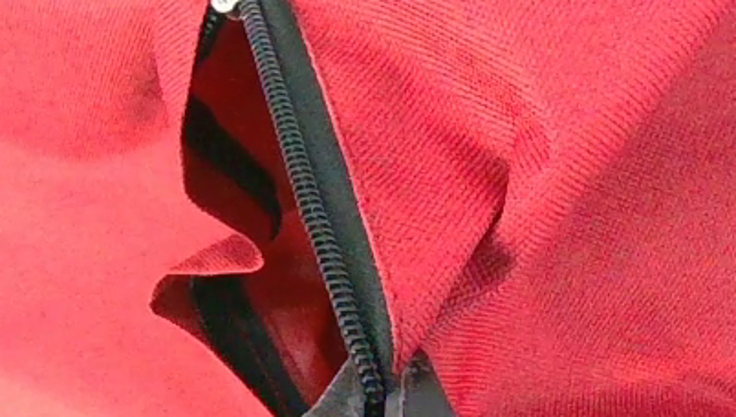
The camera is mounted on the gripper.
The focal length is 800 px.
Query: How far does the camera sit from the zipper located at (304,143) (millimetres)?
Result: 144 millimetres
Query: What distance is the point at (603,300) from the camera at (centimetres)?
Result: 17.6 centimetres
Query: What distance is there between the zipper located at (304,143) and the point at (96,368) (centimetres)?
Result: 18.1 centimetres
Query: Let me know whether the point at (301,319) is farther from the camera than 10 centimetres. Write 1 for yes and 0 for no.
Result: 1
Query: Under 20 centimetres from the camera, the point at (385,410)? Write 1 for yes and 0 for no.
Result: 1
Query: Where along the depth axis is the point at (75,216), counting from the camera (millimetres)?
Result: 287 millimetres
